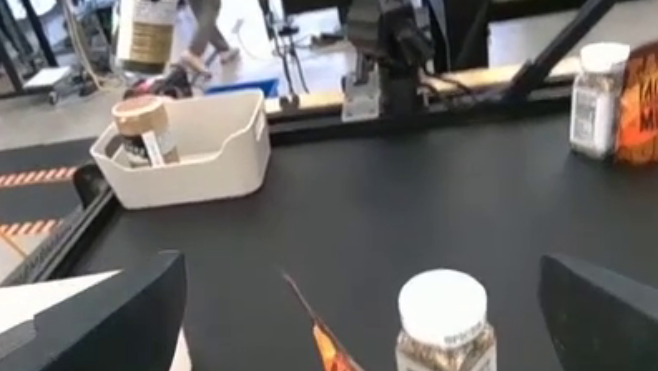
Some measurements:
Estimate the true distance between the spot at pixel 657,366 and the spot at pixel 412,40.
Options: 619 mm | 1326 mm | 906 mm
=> 619 mm
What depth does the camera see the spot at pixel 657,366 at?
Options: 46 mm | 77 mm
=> 77 mm
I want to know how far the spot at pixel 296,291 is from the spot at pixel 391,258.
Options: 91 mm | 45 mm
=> 91 mm
